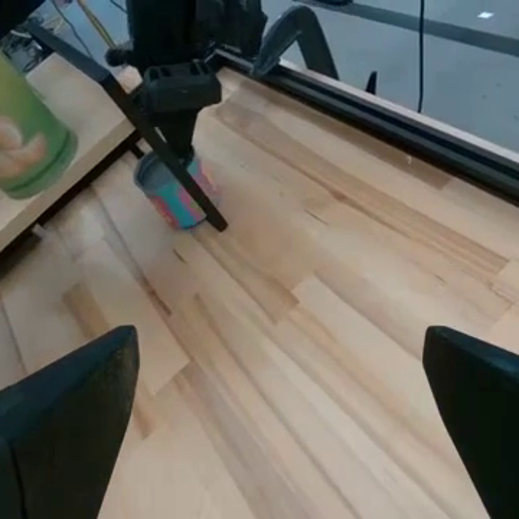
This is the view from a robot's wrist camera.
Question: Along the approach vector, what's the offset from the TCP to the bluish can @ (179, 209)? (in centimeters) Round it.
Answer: Around 33 cm to go.

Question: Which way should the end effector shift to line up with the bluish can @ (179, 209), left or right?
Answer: The answer is left.

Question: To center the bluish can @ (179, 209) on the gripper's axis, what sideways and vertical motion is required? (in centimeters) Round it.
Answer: Go 7 cm to the left and 5 cm down.

